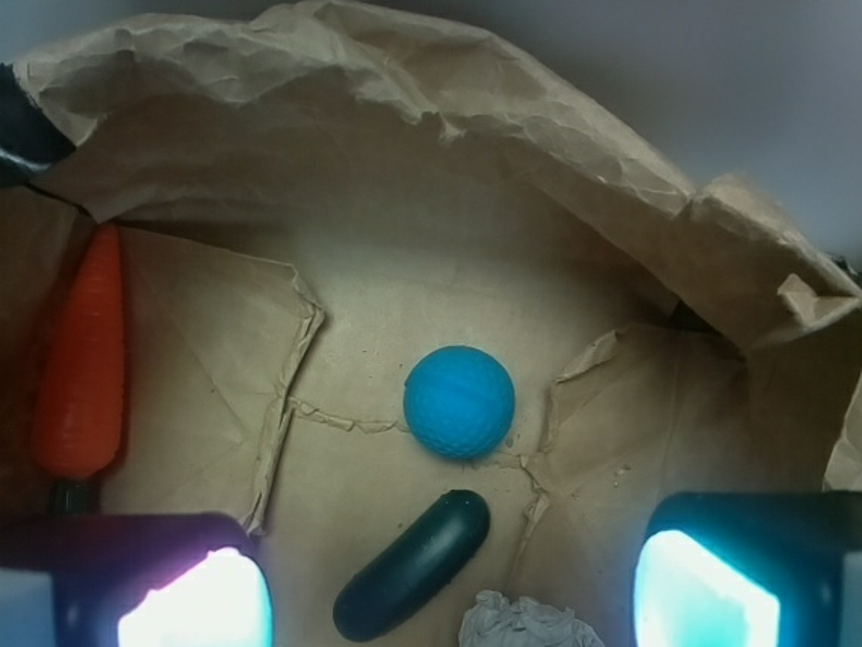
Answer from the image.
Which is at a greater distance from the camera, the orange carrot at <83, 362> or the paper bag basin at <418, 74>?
The orange carrot is farther.

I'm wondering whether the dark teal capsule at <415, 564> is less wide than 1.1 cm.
Nope

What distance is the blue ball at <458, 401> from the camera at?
Looks like 17.1 cm.

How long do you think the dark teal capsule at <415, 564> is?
Approximately 7.6 cm.

